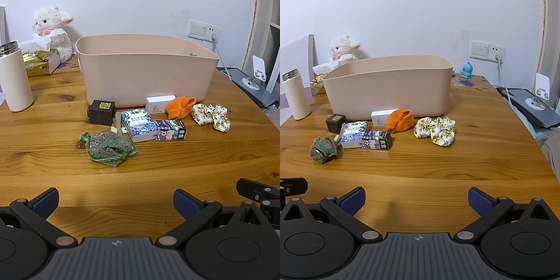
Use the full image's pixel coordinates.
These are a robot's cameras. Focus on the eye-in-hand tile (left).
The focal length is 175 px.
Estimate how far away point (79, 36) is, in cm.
57.5
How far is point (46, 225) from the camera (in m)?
0.07
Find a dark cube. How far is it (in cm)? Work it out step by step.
Pixel: (101, 112)
Edges: (87, 111), (114, 114)
Apparent size = √((114 − 87)² + (114 − 111)²) = 27 px
True size ≈ 4.5 cm
Distance = focal length × true size ÷ apparent size = 175 × 4.5 ÷ 27 = 29.2 cm
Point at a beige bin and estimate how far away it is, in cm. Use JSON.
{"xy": [147, 70], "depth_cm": 26.3}
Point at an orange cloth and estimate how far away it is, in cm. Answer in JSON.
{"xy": [179, 108], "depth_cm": 29.1}
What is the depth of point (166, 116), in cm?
31.6
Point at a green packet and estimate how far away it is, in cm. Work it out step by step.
Pixel: (108, 148)
Edges: (102, 163), (112, 132)
Apparent size = √((112 − 102)² + (163 − 132)²) = 33 px
True size ≈ 4.5 cm
Distance = focal length × true size ÷ apparent size = 175 × 4.5 ÷ 33 = 23.9 cm
